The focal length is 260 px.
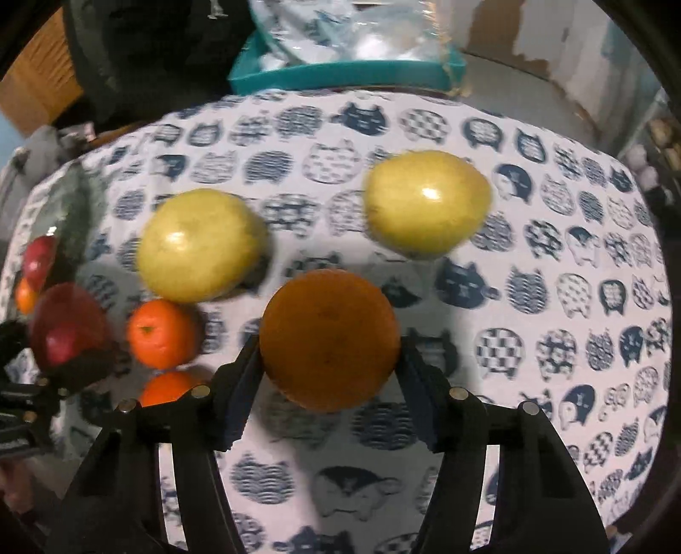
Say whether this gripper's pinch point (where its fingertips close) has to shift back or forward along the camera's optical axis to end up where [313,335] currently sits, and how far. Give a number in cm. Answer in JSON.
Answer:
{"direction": "back", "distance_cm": 4.1}

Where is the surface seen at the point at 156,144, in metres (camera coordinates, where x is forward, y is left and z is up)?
(0.200, 0.175, 0.133)

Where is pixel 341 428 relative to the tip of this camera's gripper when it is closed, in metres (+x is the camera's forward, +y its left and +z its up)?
(0.004, -0.006, -0.051)

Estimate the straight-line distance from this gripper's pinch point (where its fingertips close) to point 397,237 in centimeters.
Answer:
6.6

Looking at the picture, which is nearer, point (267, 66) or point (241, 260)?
point (241, 260)

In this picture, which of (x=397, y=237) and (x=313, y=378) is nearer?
(x=313, y=378)

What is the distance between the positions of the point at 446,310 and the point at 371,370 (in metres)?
0.086

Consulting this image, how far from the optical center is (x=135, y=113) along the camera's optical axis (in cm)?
37.4

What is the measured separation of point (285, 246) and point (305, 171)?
0.202 ft

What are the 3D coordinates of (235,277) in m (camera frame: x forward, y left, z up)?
(0.134, 0.050, -0.001)

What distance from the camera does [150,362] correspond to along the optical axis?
0.123 m

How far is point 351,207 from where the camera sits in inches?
6.98

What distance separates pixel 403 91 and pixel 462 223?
0.304m

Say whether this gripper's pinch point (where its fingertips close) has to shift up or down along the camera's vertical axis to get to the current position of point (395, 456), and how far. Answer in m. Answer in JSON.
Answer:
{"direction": "down", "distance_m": 0.067}

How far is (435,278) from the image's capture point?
15.9 cm

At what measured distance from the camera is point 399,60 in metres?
0.257

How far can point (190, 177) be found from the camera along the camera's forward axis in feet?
0.647

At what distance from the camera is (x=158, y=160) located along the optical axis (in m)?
0.196

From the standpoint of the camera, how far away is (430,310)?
0.501 feet

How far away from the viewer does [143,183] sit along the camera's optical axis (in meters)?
0.185

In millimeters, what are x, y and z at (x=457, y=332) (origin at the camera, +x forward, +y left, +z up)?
(146, -79, -35)

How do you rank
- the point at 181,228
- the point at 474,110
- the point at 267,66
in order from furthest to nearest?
1. the point at 267,66
2. the point at 474,110
3. the point at 181,228

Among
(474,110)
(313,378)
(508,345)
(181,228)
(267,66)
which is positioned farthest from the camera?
(267,66)

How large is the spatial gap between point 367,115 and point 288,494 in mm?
276

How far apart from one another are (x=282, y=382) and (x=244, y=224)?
8.2cm

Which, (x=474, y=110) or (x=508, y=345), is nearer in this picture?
(x=508, y=345)

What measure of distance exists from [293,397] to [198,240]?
0.084 m
